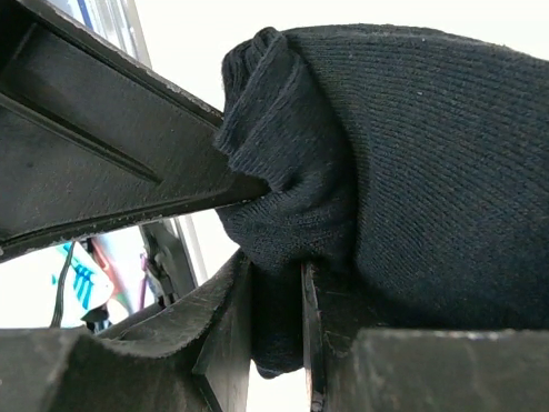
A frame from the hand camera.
line length the surface at [233, 198] to the surface at [210, 371]: 5.6 centimetres.
line length the surface at [365, 210] to the surface at [30, 152]: 8.6 centimetres.
line length the surface at [172, 101] to the surface at [188, 73]: 8.2 centimetres.
